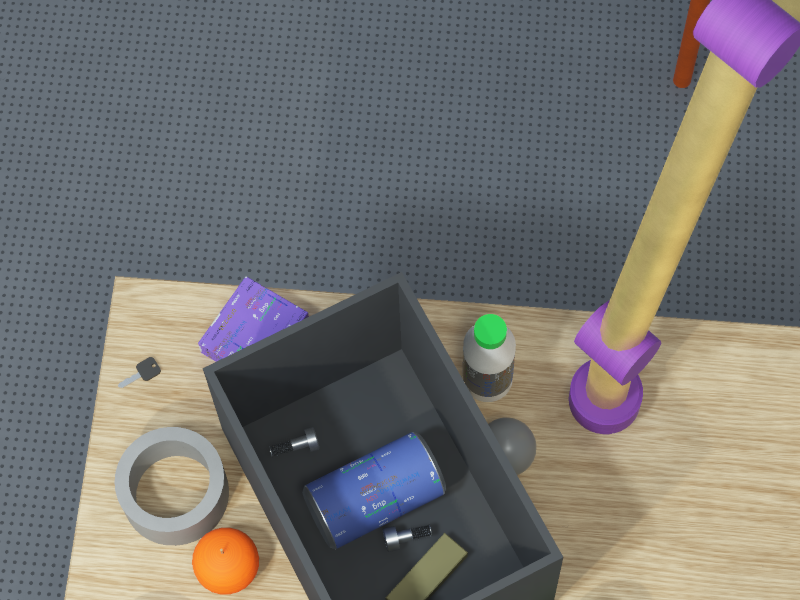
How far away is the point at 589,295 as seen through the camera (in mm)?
2934

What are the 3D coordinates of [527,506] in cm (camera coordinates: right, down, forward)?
(11.0, 17.8, 168.3)

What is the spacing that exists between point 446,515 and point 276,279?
3.769 ft

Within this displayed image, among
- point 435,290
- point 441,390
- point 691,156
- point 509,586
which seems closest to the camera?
point 691,156

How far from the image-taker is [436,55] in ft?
10.16

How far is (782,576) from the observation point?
1828 millimetres

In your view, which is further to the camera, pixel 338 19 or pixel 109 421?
pixel 338 19

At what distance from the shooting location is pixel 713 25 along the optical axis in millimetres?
1349

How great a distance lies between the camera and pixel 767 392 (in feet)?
6.23

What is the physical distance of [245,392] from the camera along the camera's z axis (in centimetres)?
181.8

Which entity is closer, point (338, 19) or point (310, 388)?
point (310, 388)

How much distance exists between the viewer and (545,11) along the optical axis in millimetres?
3125

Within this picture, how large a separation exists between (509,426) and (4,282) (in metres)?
1.34

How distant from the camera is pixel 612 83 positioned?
3072mm

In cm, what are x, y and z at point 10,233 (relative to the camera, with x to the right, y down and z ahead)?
(-59.7, -10.2, 299.4)

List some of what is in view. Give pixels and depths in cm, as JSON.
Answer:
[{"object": "can", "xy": [374, 490], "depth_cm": 179.8}, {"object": "bottle", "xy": [488, 358], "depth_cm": 180.8}]

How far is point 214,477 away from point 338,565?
5.64 inches

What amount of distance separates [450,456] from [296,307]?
0.21 metres
